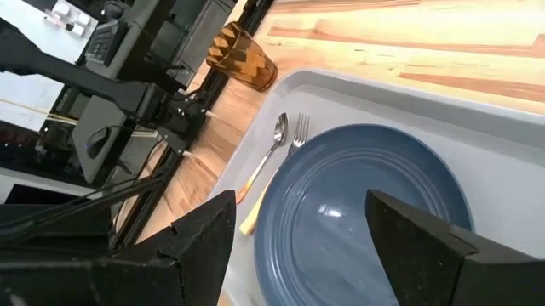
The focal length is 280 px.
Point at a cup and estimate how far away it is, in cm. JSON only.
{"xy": [237, 56], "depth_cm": 47.7}
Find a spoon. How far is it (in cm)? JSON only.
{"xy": [281, 127], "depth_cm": 45.3}
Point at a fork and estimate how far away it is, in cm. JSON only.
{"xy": [247, 228], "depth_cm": 42.2}
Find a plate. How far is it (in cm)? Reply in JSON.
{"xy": [318, 267], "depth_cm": 33.7}
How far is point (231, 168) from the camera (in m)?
0.488
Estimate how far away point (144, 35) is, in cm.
88.9
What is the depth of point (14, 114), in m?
2.525
